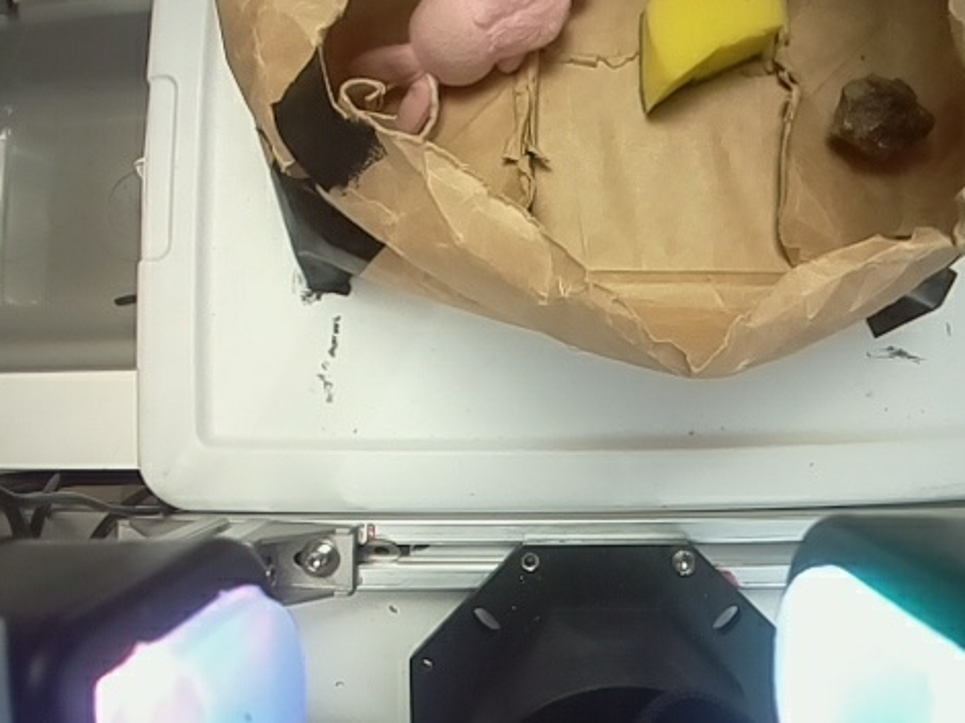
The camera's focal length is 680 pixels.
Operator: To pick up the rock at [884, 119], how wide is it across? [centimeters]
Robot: 3.9cm.
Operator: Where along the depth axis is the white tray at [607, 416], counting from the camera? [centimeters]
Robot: 28.2cm.
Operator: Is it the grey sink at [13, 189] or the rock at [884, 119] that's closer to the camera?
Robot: The rock.
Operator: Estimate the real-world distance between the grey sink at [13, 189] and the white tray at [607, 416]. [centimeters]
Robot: 37.8cm.
